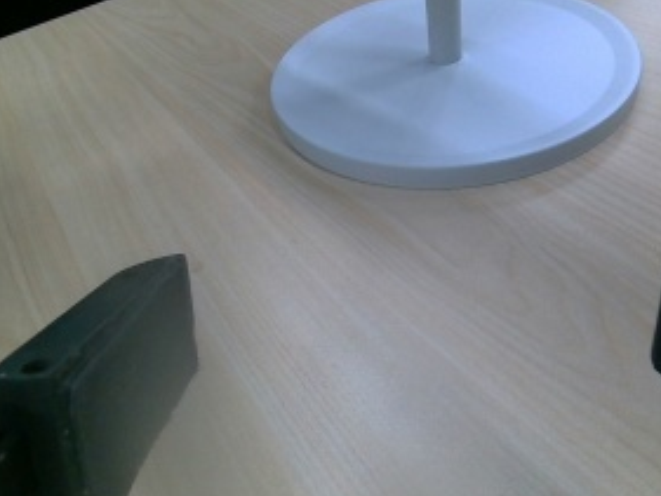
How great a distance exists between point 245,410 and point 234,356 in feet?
0.075

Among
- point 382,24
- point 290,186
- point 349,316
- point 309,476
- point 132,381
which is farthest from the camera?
point 382,24

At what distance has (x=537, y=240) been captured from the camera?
19.8cm

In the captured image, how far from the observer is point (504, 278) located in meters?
0.189

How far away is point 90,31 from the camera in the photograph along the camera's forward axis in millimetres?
456

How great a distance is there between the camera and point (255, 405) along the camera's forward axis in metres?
0.175

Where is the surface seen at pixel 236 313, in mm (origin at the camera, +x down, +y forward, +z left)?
(26, 205, 36)

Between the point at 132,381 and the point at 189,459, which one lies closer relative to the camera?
the point at 132,381

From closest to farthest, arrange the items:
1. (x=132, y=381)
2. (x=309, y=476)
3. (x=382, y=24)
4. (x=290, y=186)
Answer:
(x=132, y=381) → (x=309, y=476) → (x=290, y=186) → (x=382, y=24)

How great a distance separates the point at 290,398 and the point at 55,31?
44.7 cm

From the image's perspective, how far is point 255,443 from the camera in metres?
0.166

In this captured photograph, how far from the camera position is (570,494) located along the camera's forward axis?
13.5 centimetres

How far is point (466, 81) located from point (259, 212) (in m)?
0.131

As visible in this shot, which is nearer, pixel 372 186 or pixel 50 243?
pixel 372 186

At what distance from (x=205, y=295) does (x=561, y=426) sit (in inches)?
5.56

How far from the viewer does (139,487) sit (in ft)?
0.540

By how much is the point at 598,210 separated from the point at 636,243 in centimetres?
2.2

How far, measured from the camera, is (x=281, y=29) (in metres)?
0.385

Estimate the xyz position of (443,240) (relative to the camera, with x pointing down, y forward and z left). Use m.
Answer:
(-0.003, 0.208, -0.047)

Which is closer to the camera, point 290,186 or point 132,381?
point 132,381

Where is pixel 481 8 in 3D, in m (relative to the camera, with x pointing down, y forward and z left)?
(-0.156, 0.322, -0.098)

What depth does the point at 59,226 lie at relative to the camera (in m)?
0.269

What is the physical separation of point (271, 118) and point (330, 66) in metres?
0.048
